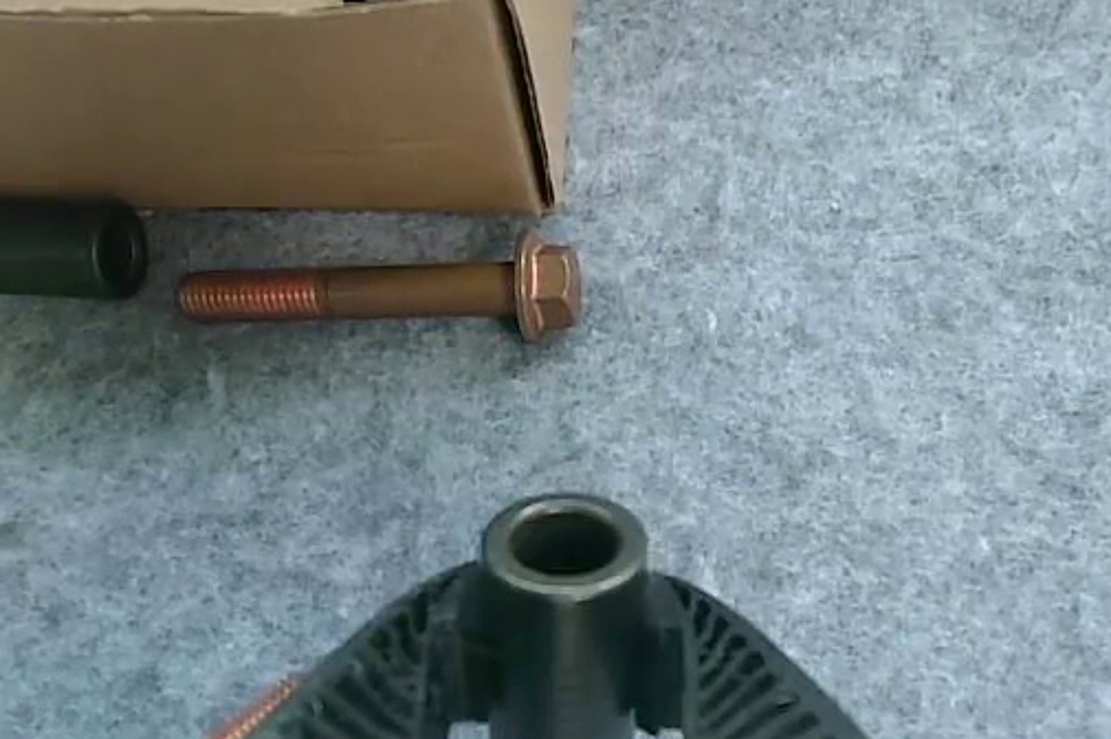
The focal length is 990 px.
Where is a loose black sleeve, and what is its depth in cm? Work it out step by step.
Location: (49, 249)
Endpoints: (52, 295), (56, 199)
Apparent size = √((56 - 52)² + (295 - 199)²) = 96 px
Physical size ≈ 1.7 cm
Depth = focal length × physical size / apparent size = 990 × 1.7 / 96 = 17.5 cm
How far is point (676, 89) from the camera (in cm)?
20.7
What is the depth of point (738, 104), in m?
0.205
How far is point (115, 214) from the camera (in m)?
0.177
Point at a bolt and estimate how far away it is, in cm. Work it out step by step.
Location: (381, 291)
Endpoints: (179, 288), (579, 288)
Apparent size = 579 - 179 = 400 px
Physical size ≈ 7.3 cm
Depth = focal length × physical size / apparent size = 990 × 7.3 / 400 = 18.1 cm
